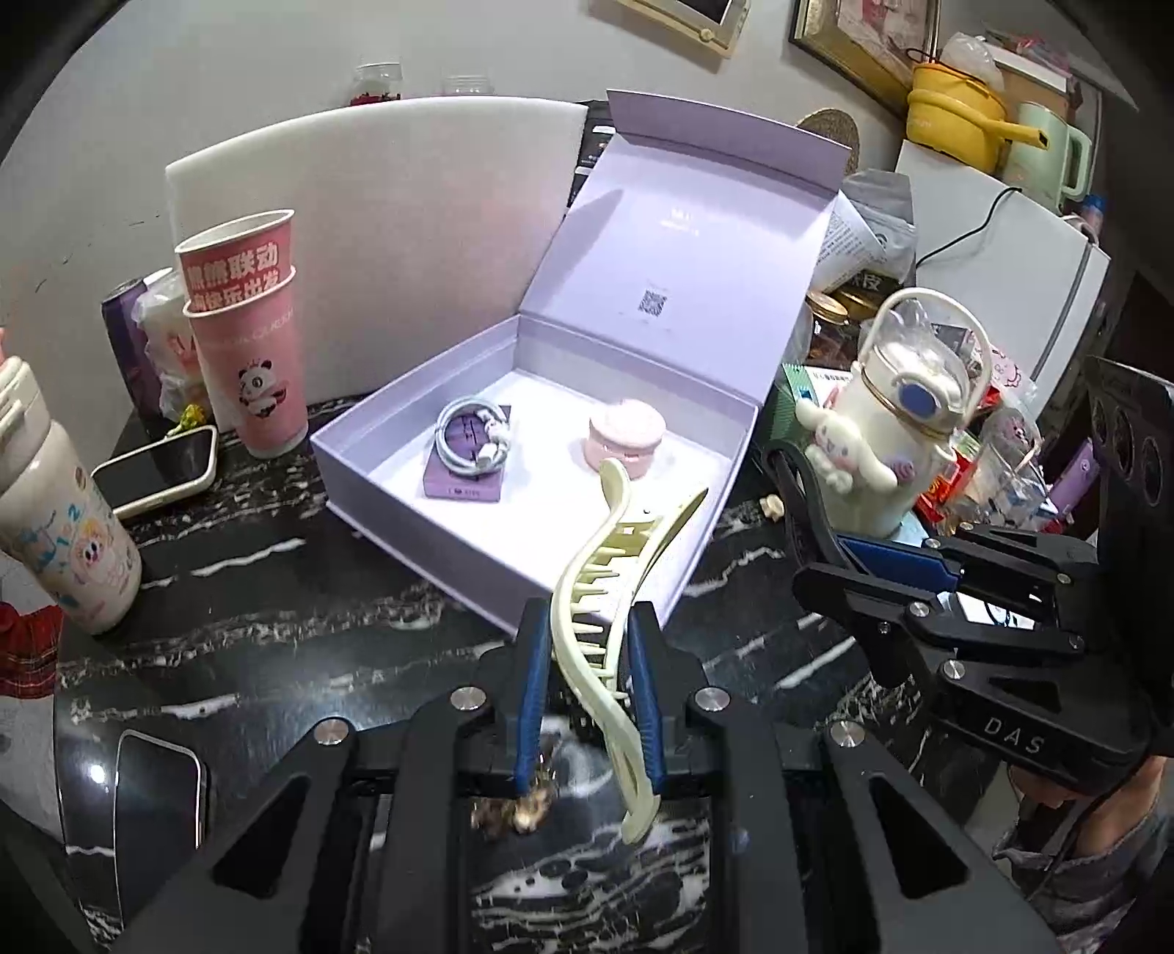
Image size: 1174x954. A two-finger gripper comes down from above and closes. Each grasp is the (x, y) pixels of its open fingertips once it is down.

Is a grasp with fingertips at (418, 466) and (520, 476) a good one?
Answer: Yes

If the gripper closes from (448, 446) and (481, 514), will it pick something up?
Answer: No

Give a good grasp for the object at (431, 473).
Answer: [[420, 450], [523, 458]]

